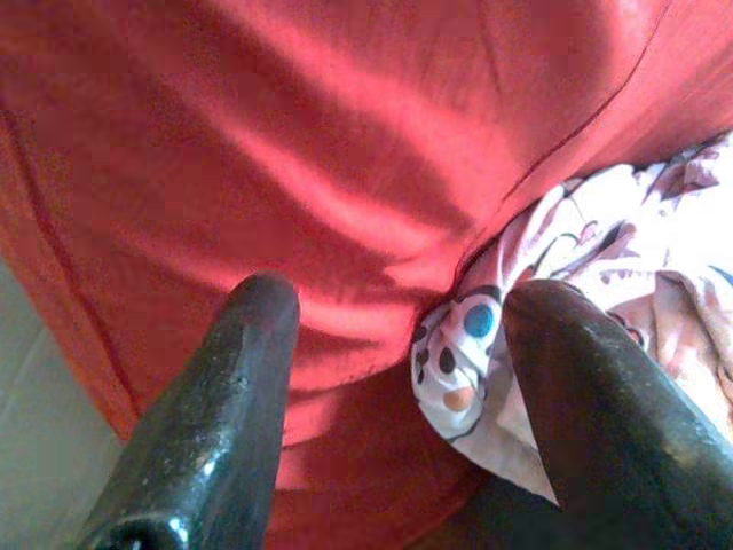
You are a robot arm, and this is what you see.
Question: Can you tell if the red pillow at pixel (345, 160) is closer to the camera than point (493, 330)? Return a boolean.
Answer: true

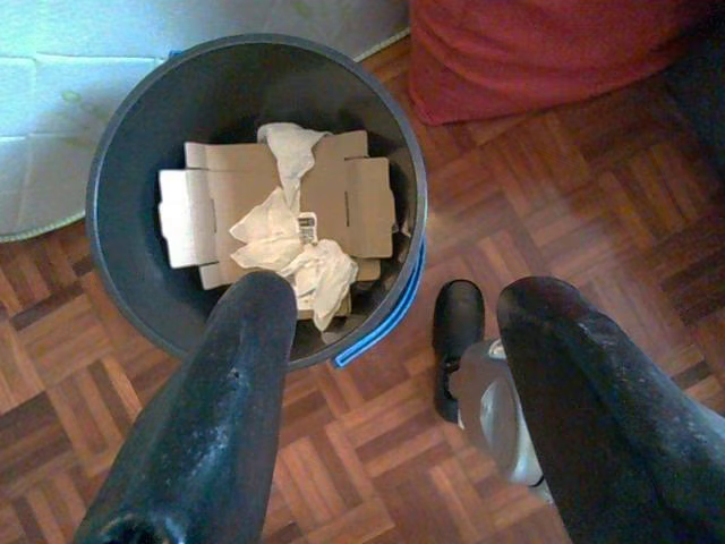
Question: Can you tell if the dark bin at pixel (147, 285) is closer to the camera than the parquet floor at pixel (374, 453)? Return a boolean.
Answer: true

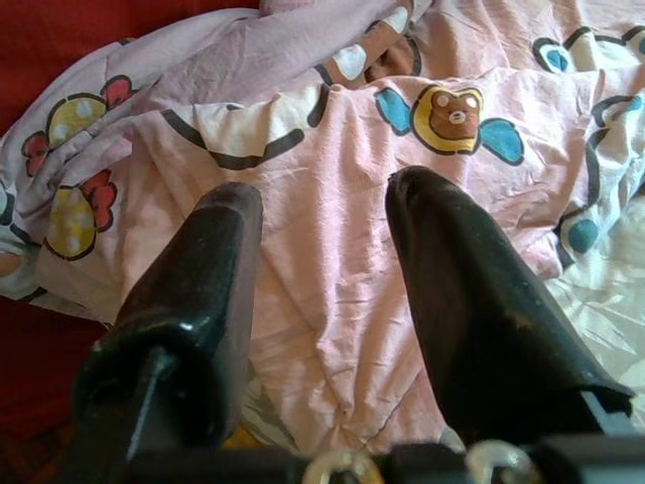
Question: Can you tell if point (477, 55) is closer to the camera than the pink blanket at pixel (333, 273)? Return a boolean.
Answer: false

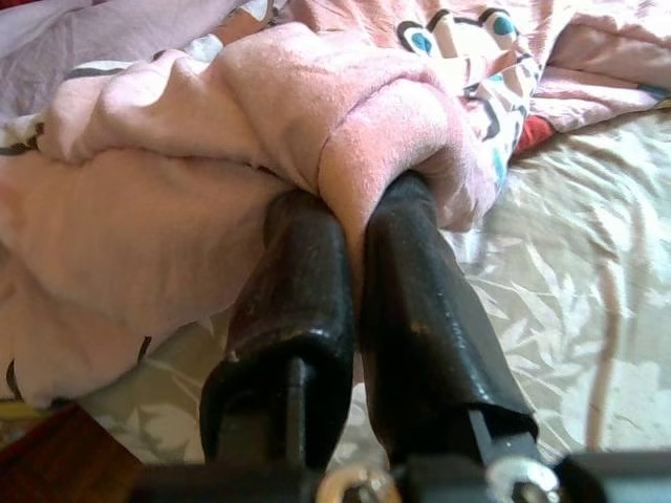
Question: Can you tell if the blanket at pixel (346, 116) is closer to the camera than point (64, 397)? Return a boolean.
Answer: true

